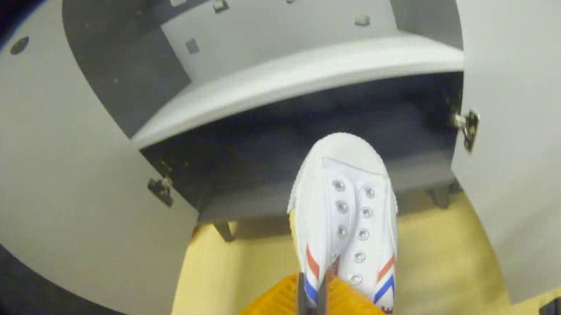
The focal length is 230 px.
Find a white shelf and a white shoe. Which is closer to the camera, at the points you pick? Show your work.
White shelf: pixel (292, 79), depth ≈ 24.5 cm
White shoe: pixel (349, 204), depth ≈ 14.2 cm
Depths: 14.2 < 24.5
Closer: white shoe
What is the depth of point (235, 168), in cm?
50.7
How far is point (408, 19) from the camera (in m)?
0.294
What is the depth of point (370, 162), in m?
0.156
